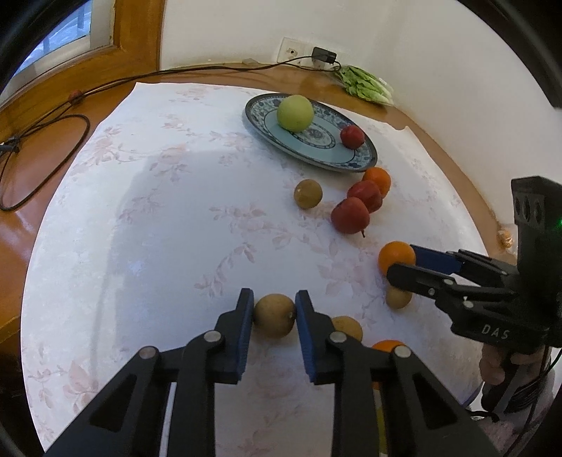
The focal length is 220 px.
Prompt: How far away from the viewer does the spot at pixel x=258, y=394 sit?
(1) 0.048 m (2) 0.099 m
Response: (2)

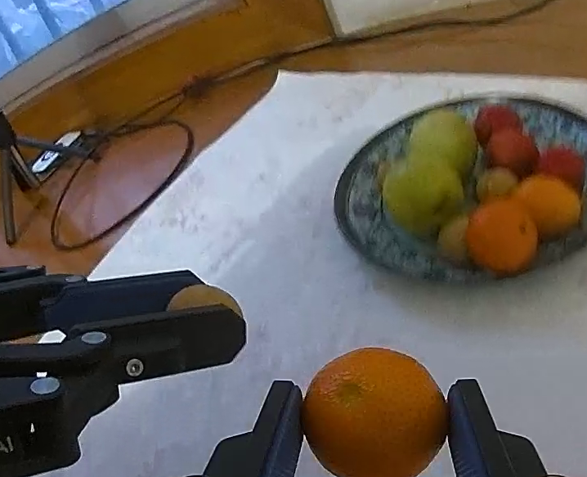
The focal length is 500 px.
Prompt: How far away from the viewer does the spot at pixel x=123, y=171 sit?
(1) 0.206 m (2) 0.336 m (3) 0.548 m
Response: (3)

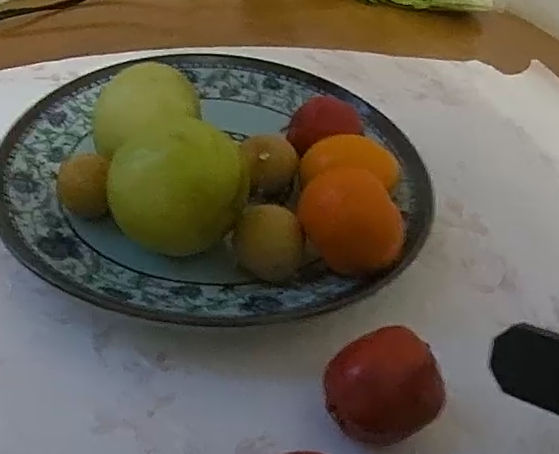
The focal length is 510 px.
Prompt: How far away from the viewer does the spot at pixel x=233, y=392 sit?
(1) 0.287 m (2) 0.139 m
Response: (2)

